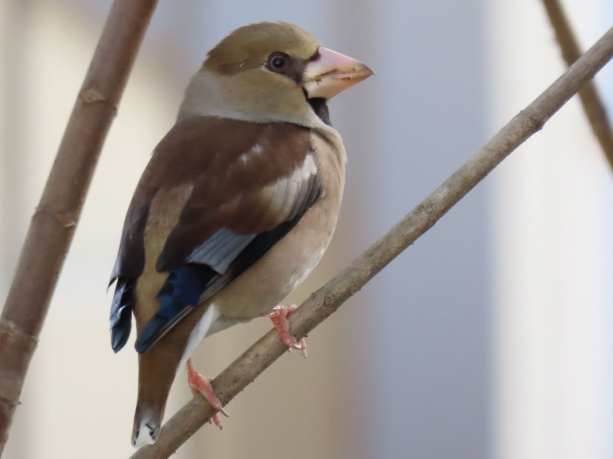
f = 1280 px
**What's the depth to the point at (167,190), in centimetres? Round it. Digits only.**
45

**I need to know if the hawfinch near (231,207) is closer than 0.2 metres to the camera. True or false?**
false

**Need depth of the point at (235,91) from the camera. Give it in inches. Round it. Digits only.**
21

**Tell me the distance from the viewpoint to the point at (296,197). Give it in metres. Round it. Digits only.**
0.46

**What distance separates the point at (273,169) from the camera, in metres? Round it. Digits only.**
0.46

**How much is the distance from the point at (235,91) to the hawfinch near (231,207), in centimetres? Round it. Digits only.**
9

